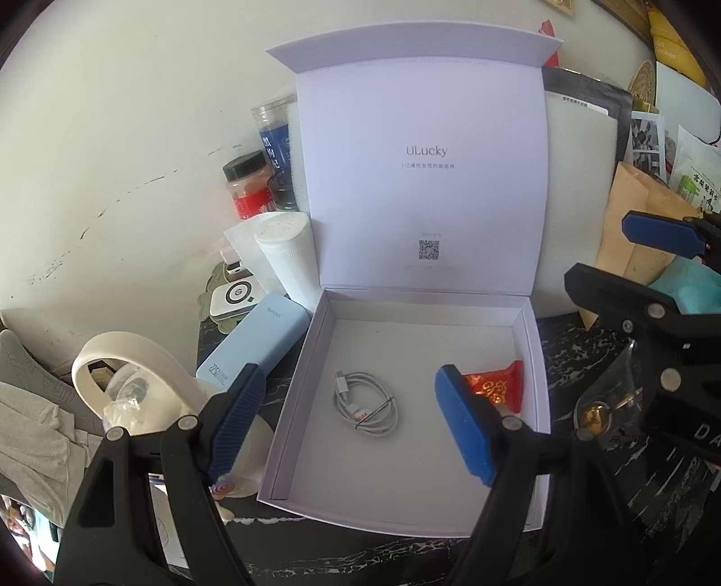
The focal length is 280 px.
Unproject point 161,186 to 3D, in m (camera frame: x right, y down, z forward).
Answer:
(-0.292, -0.158, 0.330)

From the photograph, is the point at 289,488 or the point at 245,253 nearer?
the point at 289,488

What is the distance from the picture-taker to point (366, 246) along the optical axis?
0.261 m

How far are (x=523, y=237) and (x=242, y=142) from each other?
369mm

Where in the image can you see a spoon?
(603, 406)

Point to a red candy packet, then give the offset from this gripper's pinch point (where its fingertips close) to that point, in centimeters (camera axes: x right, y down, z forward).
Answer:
(495, 383), offset (12.9, 4.9, 8.3)

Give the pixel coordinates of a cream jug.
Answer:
[130,360]

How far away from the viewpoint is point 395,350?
0.954ft

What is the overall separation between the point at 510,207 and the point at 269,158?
0.293m

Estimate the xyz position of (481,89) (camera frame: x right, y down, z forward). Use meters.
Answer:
(0.107, -0.164, 0.164)

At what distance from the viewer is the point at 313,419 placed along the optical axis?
25.3cm

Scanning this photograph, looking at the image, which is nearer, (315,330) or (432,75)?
(432,75)

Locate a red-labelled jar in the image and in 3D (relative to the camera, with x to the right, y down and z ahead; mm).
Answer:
(248, 185), at (-132, -133, 320)

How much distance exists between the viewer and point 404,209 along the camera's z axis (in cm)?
23.4

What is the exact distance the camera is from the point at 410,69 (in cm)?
17.2

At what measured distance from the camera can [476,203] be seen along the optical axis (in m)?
0.213

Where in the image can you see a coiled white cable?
(365,407)

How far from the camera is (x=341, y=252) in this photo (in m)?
0.270

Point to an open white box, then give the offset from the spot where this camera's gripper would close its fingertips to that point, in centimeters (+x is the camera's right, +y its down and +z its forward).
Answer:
[405,478], offset (4.9, 13.3, 7.1)

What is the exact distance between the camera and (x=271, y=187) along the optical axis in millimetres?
271

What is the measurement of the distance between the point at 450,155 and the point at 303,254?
16.2 centimetres

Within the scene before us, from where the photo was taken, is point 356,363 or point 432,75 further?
point 356,363

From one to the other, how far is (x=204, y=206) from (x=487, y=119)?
1.307 ft
